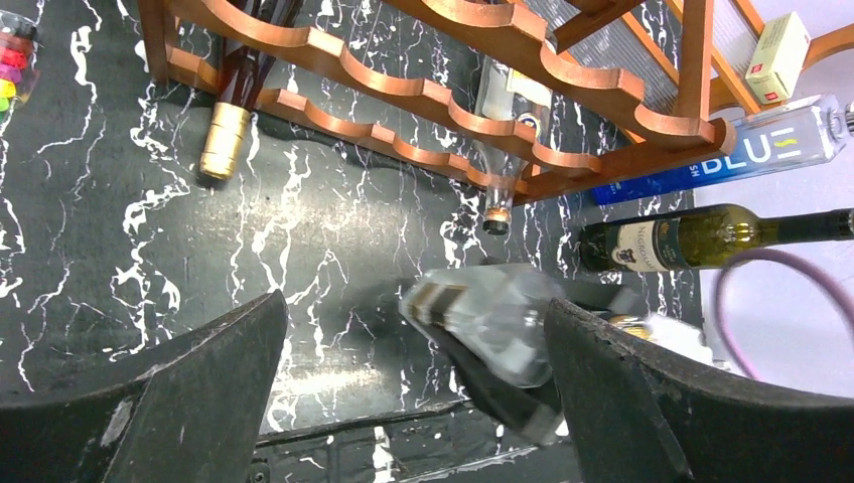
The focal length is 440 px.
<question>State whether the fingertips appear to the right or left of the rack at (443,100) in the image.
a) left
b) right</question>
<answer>a)</answer>
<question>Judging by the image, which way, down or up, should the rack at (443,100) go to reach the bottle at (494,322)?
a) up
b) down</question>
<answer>b)</answer>
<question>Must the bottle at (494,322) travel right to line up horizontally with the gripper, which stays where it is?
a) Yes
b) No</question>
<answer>b)</answer>
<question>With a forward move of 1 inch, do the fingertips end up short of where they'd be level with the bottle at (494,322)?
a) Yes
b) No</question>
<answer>a)</answer>
